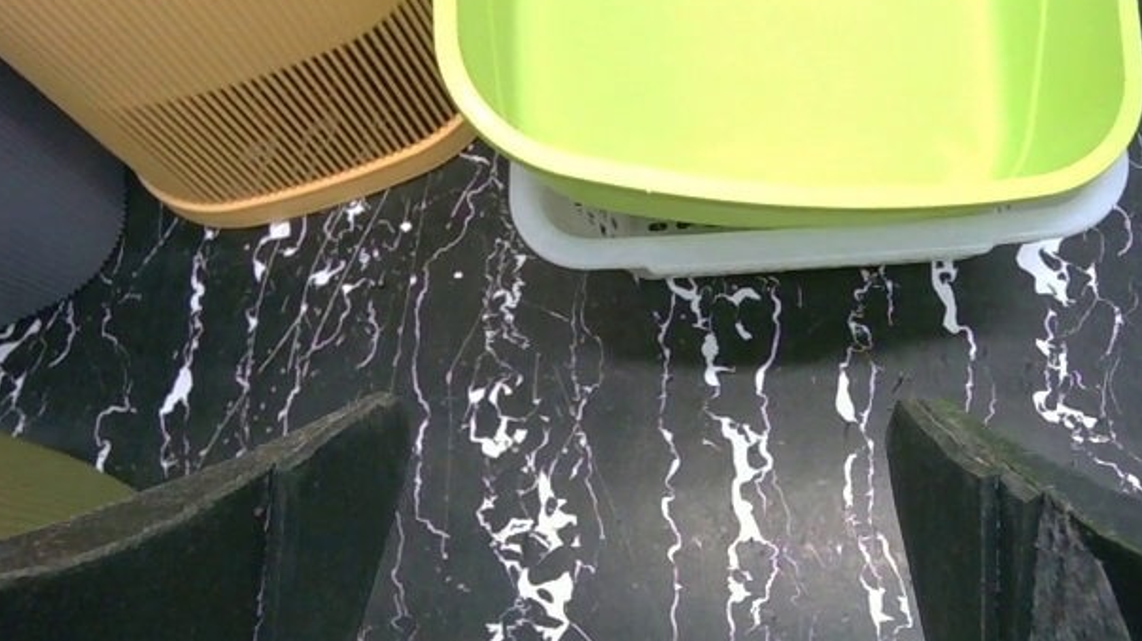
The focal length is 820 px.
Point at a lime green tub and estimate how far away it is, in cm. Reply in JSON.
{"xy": [776, 38], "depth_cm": 41.4}
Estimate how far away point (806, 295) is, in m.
0.444
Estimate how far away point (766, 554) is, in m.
0.396
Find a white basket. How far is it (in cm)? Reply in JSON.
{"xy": [581, 237], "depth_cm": 35.7}
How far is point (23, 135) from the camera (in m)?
0.439
